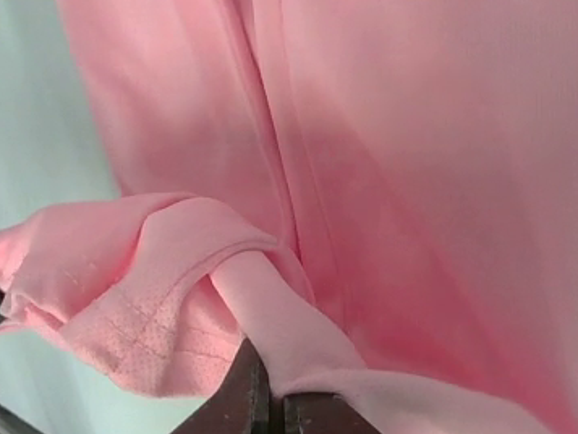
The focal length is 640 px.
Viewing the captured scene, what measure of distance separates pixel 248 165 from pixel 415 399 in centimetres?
12.9

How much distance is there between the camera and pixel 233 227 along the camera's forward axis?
0.157 m

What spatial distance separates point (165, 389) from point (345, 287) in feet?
0.282

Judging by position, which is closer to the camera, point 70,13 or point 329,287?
point 329,287

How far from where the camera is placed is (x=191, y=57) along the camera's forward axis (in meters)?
0.242

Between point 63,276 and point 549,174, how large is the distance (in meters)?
0.130

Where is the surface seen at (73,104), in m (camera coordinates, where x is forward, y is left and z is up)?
(0.330, 0.111, 0.057)

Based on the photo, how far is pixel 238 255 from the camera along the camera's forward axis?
15.0 cm

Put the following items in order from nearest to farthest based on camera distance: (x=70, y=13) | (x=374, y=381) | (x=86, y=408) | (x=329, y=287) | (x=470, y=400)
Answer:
(x=374, y=381), (x=470, y=400), (x=329, y=287), (x=70, y=13), (x=86, y=408)

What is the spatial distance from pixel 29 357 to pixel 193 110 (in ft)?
1.190

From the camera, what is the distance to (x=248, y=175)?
0.238m

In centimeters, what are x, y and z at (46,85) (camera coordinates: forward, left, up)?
(34.4, 13.0, 7.0)

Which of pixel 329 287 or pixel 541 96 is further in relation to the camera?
pixel 329 287

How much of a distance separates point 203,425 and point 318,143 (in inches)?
5.34

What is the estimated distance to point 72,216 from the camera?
0.600ft

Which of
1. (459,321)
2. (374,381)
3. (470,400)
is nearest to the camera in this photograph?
(374,381)

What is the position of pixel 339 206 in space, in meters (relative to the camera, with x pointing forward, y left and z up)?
(0.214, -0.017, 0.003)

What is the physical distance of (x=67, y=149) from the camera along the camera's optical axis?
0.351 meters

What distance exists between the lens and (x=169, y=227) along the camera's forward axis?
16.0 cm

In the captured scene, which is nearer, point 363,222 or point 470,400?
point 470,400

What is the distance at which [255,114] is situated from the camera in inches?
8.88

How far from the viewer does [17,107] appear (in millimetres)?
377
